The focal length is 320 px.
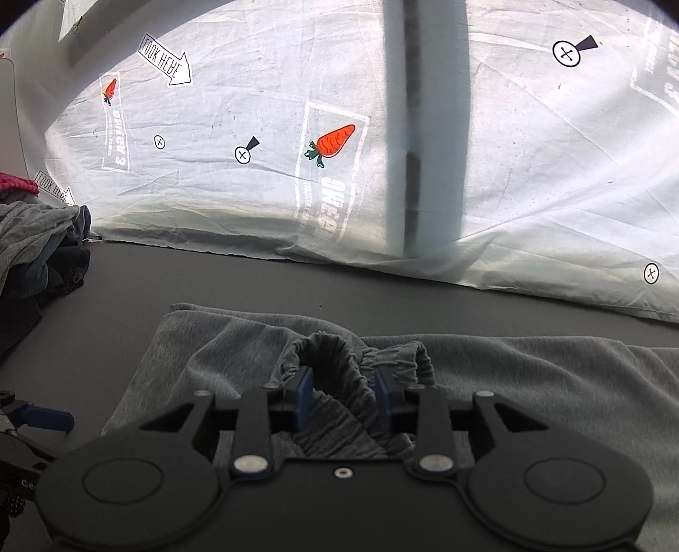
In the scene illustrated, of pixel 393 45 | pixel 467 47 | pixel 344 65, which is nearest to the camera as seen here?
pixel 467 47

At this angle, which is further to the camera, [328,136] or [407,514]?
[328,136]

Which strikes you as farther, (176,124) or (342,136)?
(176,124)

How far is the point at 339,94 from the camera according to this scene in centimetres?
29.4

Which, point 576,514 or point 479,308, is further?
point 479,308

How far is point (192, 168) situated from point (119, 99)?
0.774ft

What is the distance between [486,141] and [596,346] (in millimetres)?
217

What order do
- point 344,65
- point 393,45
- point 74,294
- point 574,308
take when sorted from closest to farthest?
point 393,45
point 344,65
point 574,308
point 74,294

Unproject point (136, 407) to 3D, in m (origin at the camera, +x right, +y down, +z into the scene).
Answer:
(-0.167, 0.089, 0.200)

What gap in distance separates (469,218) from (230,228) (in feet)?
1.143

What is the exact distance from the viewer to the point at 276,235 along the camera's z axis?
0.433 m

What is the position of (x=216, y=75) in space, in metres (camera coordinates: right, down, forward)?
(-0.174, -0.292, 0.322)

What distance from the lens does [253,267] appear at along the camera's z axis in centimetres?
40.6

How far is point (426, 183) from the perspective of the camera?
312mm

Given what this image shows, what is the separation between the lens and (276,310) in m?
0.329

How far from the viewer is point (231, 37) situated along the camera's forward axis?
0.916 feet

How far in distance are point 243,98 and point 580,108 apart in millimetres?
388

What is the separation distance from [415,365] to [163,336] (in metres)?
0.216

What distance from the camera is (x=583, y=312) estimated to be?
29.4 cm

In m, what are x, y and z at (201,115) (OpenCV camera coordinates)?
(-0.210, -0.260, 0.372)

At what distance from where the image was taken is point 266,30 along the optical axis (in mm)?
265

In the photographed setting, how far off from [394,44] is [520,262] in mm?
275

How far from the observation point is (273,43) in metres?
0.275
